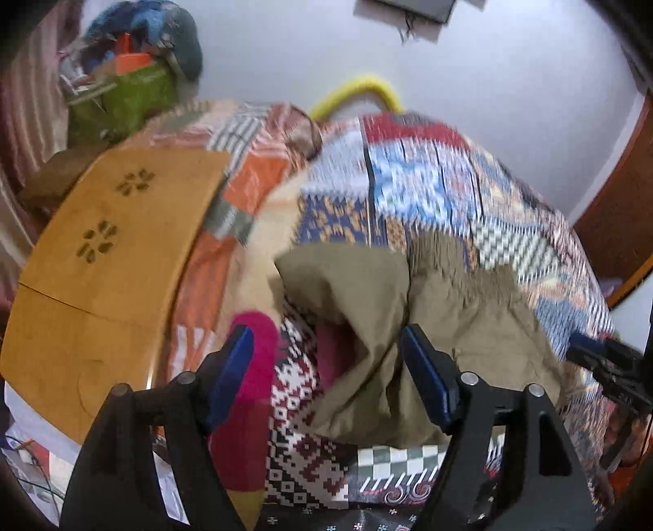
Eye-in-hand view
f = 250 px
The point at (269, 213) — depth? 35.3 cm.
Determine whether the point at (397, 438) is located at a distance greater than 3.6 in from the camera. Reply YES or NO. YES.
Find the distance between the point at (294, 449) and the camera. 15.1 cm.
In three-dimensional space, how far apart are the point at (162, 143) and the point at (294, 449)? 61.9 cm.
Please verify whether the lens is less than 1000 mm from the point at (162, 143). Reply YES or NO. YES.
